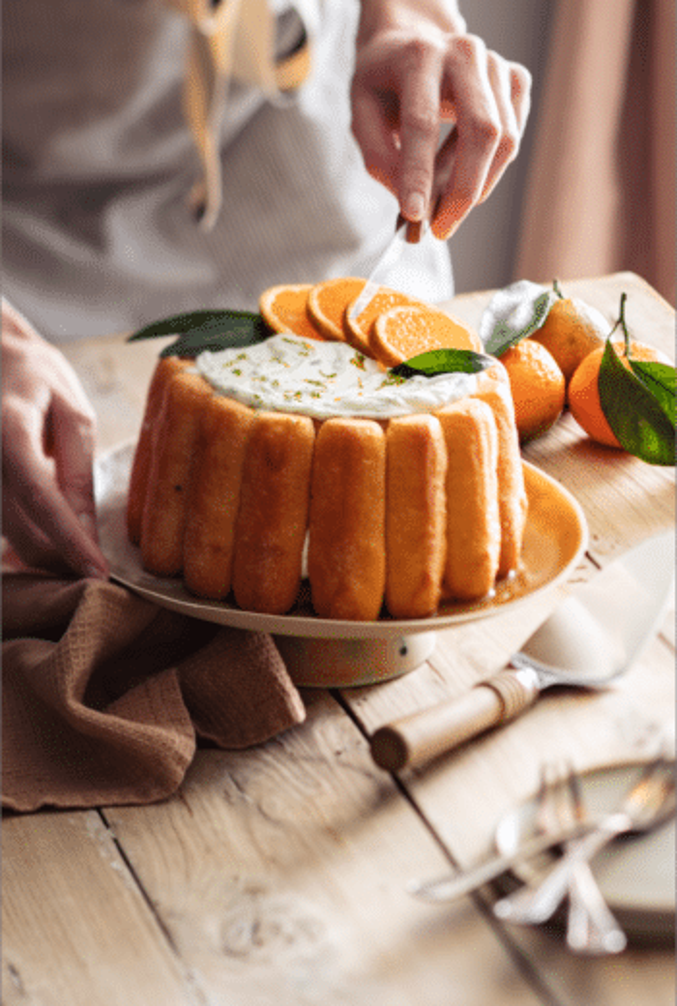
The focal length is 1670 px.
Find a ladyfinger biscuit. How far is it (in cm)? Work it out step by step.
Location: (470, 500)
Edge pixels: (470, 399), (472, 598)
Apparent size = √((472 − 470)² + (598 − 399)²) = 199 px
Physical size ≈ 10.3 cm
Depth = focal length × physical size / apparent size = 1670 × 10.3 / 199 = 86.4 cm
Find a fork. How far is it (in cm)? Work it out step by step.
Location: (583, 883)
Edge pixels: (550, 763), (600, 952)
Apparent size = √((600 − 550)² + (952 − 763)²) = 196 px
Physical size ≈ 8.4 cm
Depth = focal length × physical size / apparent size = 1670 × 8.4 / 196 = 71.6 cm
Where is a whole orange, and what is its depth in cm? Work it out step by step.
Location: (534, 387)
Edge pixels: (527, 339), (540, 434)
Apparent size = √((540 − 527)² + (434 − 339)²) = 96 px
Physical size ≈ 5.9 cm
Depth = focal length × physical size / apparent size = 1670 × 5.9 / 96 = 102.6 cm
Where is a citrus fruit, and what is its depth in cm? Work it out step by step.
Location: (416, 333)
Edge pixels: (370, 337), (472, 333)
Apparent size = √((472 − 370)² + (337 − 333)²) = 102 px
Physical size ≈ 5.7 cm
Depth = focal length × physical size / apparent size = 1670 × 5.7 / 102 = 93.3 cm
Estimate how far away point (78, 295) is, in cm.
131.8
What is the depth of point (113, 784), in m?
0.825
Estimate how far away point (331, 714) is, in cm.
86.8
